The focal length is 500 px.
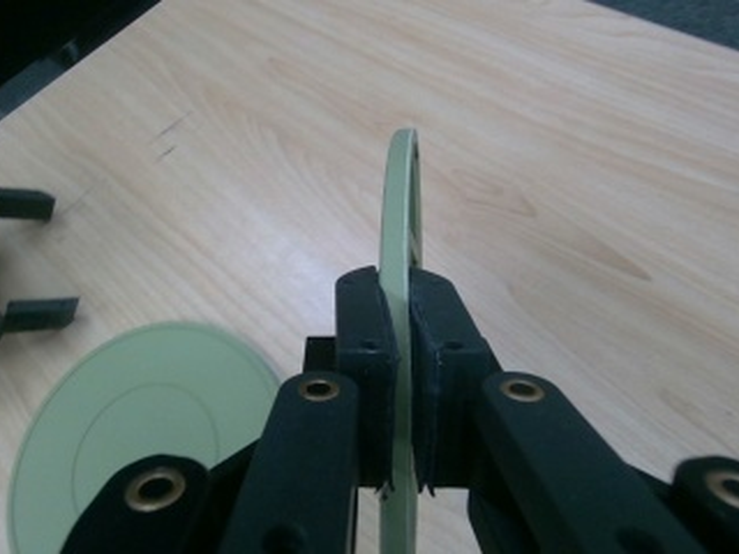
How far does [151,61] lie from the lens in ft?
1.43

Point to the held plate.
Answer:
(400, 231)

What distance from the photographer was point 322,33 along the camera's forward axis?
418mm

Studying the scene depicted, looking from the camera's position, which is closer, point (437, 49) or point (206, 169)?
point (206, 169)

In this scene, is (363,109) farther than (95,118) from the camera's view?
No

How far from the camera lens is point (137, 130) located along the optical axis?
1.296ft

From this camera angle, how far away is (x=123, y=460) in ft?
0.85

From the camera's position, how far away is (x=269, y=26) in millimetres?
433

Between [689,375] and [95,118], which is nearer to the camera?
[689,375]

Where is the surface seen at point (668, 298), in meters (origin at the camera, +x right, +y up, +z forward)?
(0.161, -0.012, 0.277)

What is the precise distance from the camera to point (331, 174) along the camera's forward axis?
1.140 feet

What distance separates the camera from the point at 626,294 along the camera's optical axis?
28.0 centimetres

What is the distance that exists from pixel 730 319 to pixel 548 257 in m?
0.09

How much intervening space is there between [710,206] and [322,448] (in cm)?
31.8

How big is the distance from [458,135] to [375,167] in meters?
0.06

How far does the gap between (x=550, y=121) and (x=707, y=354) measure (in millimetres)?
173

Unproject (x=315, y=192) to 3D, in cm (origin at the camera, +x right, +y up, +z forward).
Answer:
(-3.7, 5.7, 34.1)

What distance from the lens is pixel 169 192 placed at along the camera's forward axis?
359 millimetres
